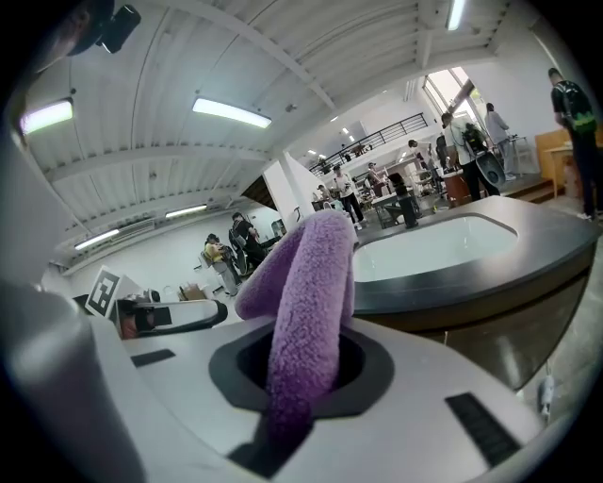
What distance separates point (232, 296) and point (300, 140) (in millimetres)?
4007

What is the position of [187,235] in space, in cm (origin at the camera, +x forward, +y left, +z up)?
(405.5, 402.7, 22.3)

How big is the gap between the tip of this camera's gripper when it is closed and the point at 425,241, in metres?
0.49

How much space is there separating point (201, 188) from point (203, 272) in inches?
109.89

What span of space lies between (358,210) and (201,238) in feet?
16.73

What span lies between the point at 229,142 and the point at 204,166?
0.80 meters

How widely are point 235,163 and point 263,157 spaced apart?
707 millimetres

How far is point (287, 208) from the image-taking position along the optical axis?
4.02 m

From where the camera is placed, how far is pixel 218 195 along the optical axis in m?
3.72

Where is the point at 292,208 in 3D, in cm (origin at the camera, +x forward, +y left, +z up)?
(412.2, 36.2, 99.8)

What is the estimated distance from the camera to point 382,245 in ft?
1.60

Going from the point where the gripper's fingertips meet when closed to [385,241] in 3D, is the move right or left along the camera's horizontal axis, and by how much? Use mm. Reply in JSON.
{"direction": "right", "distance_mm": 310}

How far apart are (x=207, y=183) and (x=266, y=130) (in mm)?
2085

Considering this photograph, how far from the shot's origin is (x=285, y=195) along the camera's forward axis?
158.67 inches

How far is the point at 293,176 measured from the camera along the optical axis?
9.979ft

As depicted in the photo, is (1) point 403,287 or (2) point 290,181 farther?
(2) point 290,181

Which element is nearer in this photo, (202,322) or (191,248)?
(202,322)

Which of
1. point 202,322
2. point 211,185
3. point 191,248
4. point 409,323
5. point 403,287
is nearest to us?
point 202,322

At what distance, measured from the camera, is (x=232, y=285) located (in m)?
3.22

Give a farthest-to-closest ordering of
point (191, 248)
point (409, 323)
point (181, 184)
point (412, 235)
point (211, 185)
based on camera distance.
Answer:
1. point (191, 248)
2. point (211, 185)
3. point (181, 184)
4. point (412, 235)
5. point (409, 323)

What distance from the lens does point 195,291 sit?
3.30m

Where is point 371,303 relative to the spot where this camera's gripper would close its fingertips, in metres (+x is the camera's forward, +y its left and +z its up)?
(0.111, -0.120, -0.051)

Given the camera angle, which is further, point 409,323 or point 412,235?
point 412,235

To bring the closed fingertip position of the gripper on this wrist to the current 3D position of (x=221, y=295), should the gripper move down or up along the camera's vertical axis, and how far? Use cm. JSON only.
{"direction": "down", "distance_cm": 150.4}

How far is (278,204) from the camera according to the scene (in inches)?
151.80

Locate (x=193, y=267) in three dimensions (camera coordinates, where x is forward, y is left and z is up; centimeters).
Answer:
(406.2, 375.9, -86.4)

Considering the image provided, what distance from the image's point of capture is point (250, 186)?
4458mm
